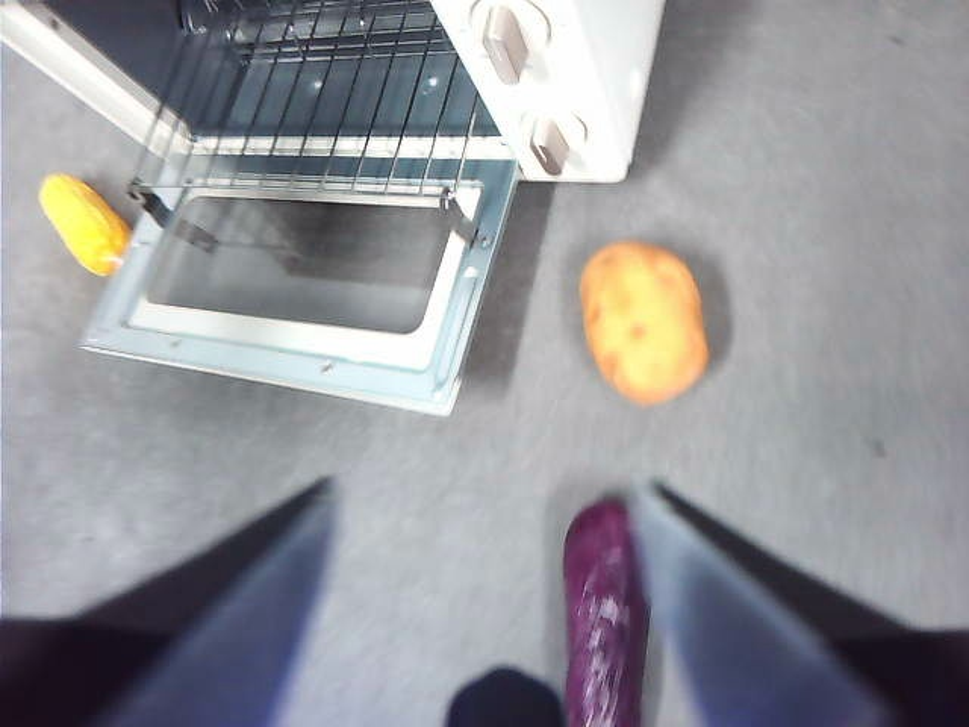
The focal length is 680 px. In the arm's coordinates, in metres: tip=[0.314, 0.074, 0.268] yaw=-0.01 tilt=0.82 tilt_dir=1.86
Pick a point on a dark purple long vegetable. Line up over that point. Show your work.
Dark purple long vegetable: pixel (603, 594)
Where the gripper would land: (630, 587)
Gap right in the image ≈ -0.013 m
Gap up in the image ≈ -0.003 m
Image right, in the arm's axes = (cos(yaw), sin(yaw)) = (cos(-0.01), sin(-0.01)) = (1.000, -0.010)
Image up, in the arm's axes = (-sin(yaw), cos(yaw)) = (0.010, 1.000)
Move = gap right × image right + gap up × image up = -0.013 × (1.000, -0.010) + (-0.003) × (0.010, 1.000) = (-0.013, -0.003) m
New position = tip + move = (0.314, 0.074) + (-0.013, -0.003) = (0.301, 0.071) m
Distance to move = √((-0.013)² + (-0.003)²) = 0.013 m
Lined up before the move (within 0.02 m)? 0.013 < 0.02, so yes
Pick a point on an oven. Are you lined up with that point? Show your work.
Oven: pixel (338, 147)
Where the gripper would land: (630, 587)
Gap right in the image ≈ -0.173 m
Gap up in the image ≈ 0.284 m
Image right, in the arm's axes = (cos(yaw), sin(yaw)) = (cos(-0.01), sin(-0.01)) = (1.000, -0.010)
Image up, in the arm's axes = (-sin(yaw), cos(yaw)) = (0.010, 1.000)
Move = gap right × image right + gap up × image up = -0.173 × (1.000, -0.010) + 0.284 × (0.010, 1.000) = (-0.170, 0.286) m
New position = tip + move = (0.314, 0.074) + (-0.170, 0.286) = (0.144, 0.360) m
Distance to move = √((-0.170)² + 0.286²) = 0.333 m
Lined up (within 0.02 m)? 0.333 ≥ 0.02, so no
